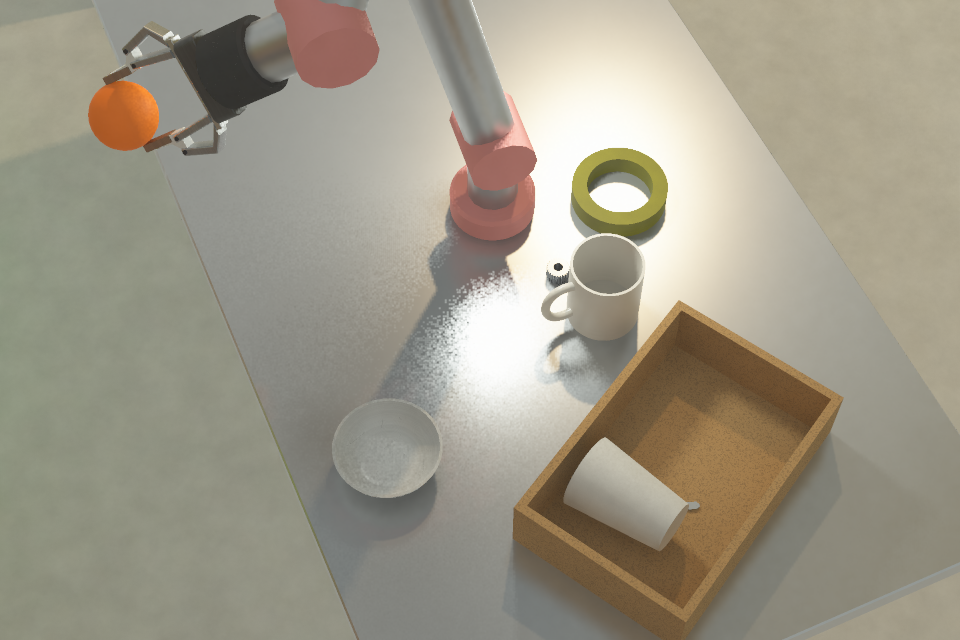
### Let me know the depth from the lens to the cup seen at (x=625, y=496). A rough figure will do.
It's roughly 5ft from the lens.

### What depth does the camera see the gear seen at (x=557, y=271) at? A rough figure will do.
6ft or so.

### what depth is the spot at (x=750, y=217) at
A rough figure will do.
I'd estimate 6ft.

